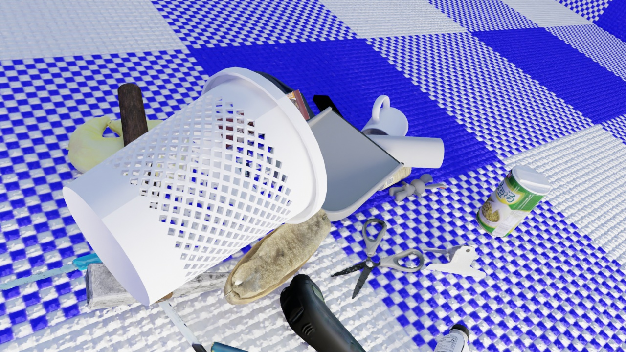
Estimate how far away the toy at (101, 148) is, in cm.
63.4
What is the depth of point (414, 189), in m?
0.781
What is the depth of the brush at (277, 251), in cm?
55.3
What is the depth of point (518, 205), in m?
0.735
